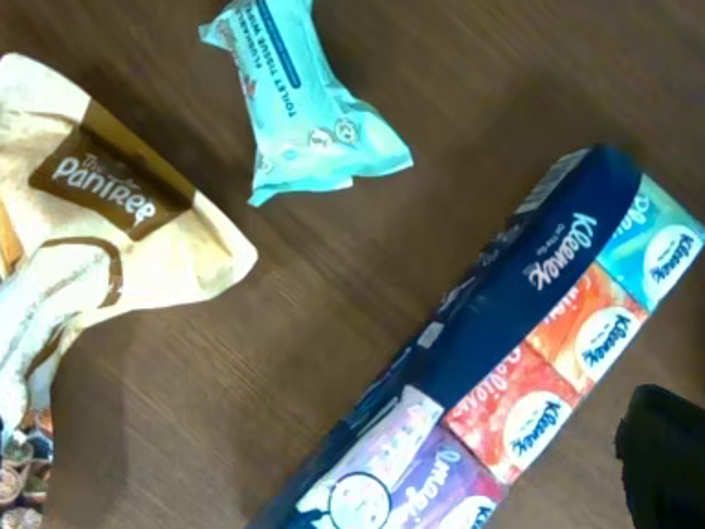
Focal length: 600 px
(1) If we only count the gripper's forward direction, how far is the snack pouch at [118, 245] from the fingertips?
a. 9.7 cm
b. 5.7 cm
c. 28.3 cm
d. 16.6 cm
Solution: d
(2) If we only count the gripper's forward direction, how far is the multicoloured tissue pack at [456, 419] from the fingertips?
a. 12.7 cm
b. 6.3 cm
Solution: a
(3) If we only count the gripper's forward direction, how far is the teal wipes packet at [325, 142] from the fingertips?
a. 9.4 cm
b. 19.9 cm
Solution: b
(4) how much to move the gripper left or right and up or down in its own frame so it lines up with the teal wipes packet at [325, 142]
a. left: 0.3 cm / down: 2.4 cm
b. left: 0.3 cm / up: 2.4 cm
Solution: a
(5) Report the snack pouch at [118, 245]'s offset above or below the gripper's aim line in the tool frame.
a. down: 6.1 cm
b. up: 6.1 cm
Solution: a
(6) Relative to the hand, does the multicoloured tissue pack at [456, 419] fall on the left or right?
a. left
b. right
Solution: b
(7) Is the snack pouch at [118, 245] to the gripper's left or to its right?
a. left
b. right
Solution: a
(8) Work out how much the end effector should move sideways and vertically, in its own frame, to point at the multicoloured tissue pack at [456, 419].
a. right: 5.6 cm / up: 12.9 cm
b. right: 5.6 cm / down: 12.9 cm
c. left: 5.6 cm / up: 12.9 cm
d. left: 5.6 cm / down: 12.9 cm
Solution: b
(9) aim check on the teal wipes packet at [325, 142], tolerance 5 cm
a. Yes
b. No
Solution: a
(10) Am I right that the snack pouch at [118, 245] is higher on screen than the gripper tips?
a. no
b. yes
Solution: b
